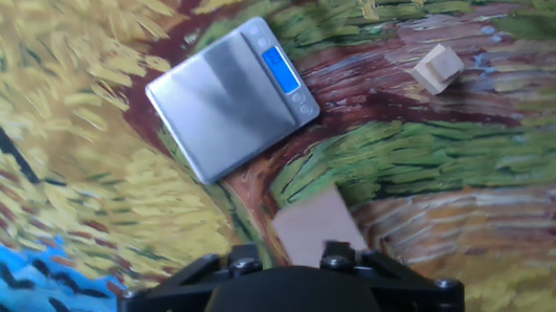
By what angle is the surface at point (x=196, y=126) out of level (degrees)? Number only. 0
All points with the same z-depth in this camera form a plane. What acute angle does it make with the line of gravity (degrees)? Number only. 84
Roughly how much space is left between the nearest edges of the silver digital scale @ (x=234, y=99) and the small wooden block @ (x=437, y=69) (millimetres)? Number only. 85
